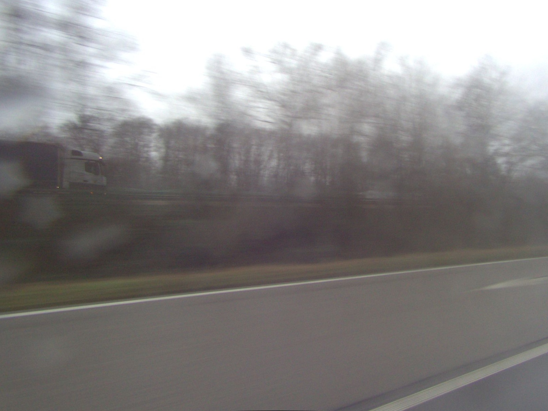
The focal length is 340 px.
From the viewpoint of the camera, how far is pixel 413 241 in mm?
14674

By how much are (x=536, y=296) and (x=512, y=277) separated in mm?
1309

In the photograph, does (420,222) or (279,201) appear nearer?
(279,201)

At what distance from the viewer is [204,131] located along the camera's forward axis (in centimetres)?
1187

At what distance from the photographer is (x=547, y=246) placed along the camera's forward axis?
42.0ft

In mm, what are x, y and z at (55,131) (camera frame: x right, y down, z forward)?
(-6800, -2217, 10614)

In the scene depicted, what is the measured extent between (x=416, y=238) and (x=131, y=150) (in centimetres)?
1192

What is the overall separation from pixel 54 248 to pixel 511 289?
33.6ft

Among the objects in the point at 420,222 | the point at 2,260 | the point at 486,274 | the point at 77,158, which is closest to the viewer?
the point at 486,274

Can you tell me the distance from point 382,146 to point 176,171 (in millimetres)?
9165

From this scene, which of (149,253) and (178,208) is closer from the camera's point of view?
(149,253)

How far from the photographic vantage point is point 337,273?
744 cm

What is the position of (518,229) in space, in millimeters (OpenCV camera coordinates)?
(14255, 1361, 19422)

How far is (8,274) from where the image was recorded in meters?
8.16

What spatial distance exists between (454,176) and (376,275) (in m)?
12.9

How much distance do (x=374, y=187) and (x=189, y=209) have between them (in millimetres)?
8914

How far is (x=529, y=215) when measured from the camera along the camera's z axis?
19.4m

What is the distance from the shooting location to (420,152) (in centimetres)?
1675

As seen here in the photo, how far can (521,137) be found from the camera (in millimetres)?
21644

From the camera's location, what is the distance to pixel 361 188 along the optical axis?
14411mm

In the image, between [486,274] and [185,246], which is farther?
[185,246]

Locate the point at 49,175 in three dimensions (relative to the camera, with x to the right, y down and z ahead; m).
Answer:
(-6.30, -0.80, 9.58)

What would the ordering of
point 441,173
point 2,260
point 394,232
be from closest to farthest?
point 2,260 → point 394,232 → point 441,173
